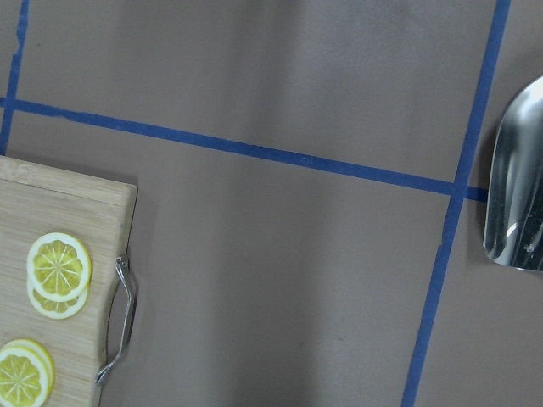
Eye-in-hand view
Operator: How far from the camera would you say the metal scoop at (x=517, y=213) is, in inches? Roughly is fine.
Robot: That's 11 inches.
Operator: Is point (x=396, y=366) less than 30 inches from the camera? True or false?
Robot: True.
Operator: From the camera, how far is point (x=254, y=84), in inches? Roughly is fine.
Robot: 13 inches.
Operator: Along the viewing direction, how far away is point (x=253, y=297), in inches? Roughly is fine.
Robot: Looks like 13 inches.
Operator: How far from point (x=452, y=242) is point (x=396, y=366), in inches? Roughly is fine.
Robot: I get 4 inches.
